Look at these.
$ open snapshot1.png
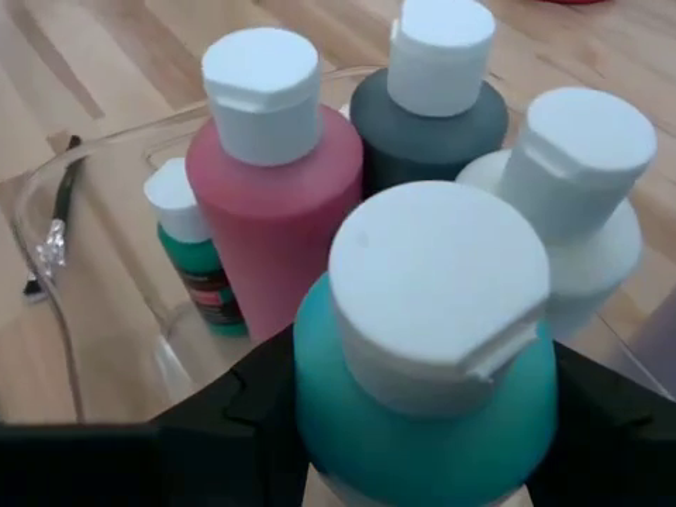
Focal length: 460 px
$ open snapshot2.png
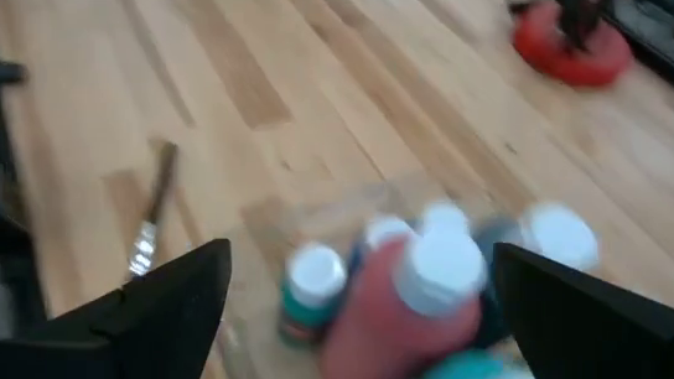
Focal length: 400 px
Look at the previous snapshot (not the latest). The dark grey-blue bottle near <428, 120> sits 5.0 in from the camera.
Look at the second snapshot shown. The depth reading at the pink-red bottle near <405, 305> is 5.8 in.
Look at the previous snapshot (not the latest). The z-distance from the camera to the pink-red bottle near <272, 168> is 4.6 in.
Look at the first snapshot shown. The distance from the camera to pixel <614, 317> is 9.8 in.
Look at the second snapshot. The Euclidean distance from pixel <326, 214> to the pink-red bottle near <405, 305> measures 7.7 in.
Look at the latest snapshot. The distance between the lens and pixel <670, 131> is 18.9 in.
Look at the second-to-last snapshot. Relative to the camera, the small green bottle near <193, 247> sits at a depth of 7.1 in.
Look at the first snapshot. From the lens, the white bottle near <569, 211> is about 3.9 in away.
